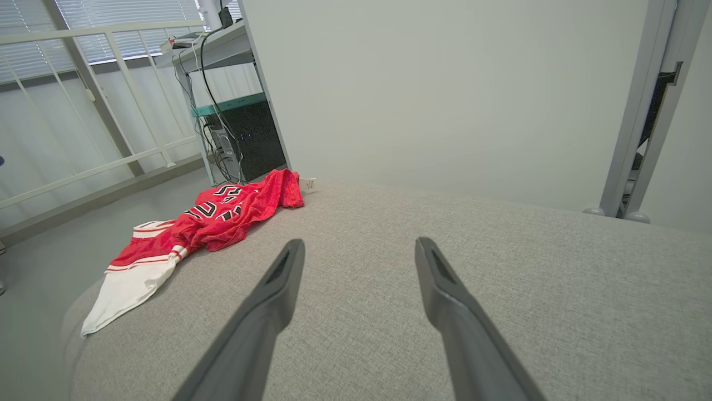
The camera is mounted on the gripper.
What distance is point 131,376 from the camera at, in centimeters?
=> 24.1
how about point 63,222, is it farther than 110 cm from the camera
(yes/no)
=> Yes
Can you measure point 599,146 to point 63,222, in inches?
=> 105.7
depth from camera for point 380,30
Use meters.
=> 0.633
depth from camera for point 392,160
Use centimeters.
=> 78.6
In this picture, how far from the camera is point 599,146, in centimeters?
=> 49.0
